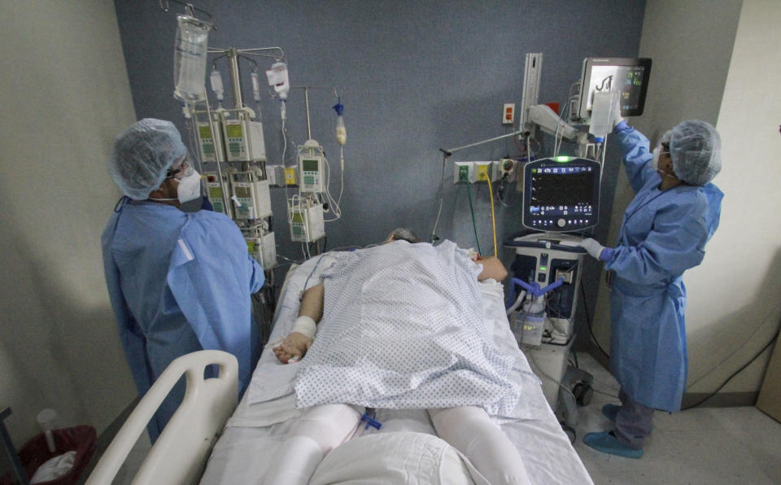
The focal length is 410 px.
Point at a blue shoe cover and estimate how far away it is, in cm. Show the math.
Location: (610, 445)
Edges: (583, 436), (641, 456)
Size in the image = √((641 − 583)² + (456 − 436)²) = 61 px
Actual size ≈ 28.8 cm
Distance = focal length × actual size ÷ size in the image = 410 × 28.8 ÷ 61 = 193.6 cm
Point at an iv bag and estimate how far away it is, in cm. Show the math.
Location: (190, 58)
Edges: (189, 101), (192, 17)
Size in the image = √((192 − 189)² + (101 − 17)²) = 84 px
Actual size ≈ 30.2 cm
Distance = focal length × actual size ÷ size in the image = 410 × 30.2 ÷ 84 = 147.4 cm
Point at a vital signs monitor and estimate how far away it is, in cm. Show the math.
Location: (561, 194)
Edges: (523, 211), (600, 176)
Size in the image = √((600 − 523)² + (211 − 176)²) = 85 px
Actual size ≈ 39.5 cm
Distance = focal length × actual size ÷ size in the image = 410 × 39.5 ÷ 85 = 190.5 cm
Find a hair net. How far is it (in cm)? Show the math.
Location: (144, 156)
Edges: (121, 190), (169, 121)
Size in the image = √((169 − 121)² + (190 − 121)²) = 84 px
Actual size ≈ 28.1 cm
Distance = focal length × actual size ÷ size in the image = 410 × 28.1 ÷ 84 = 137.2 cm
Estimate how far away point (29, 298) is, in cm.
163.3
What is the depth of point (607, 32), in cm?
220.0
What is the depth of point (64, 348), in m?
1.772
